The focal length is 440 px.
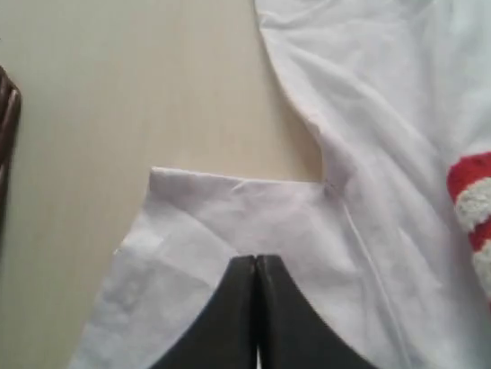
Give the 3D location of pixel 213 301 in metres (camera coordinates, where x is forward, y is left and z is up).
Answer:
(0.092, 0.006, -0.024)

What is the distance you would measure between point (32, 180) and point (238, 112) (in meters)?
0.12

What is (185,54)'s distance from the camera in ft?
0.82

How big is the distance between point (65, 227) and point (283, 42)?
15.2cm

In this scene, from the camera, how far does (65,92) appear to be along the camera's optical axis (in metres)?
0.26

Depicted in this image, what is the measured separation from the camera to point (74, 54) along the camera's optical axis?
270mm

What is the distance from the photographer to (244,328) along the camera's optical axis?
3.21 inches

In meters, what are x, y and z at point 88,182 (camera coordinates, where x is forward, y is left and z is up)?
(0.239, 0.084, 0.001)

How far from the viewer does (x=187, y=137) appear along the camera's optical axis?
9.15 inches

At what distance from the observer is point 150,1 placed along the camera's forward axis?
0.27 metres

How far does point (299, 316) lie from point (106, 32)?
238 mm

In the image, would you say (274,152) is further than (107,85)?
No

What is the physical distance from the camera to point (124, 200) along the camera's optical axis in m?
0.23

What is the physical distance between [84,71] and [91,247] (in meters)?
0.11

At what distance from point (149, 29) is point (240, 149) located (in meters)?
0.10

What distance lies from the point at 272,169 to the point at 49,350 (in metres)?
0.14

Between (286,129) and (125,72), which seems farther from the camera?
(125,72)

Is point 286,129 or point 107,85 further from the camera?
point 107,85

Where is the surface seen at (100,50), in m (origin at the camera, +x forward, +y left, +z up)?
(0.266, 0.087, 0.080)

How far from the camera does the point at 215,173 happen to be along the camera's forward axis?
0.22 m

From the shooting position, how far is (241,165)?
0.22 m
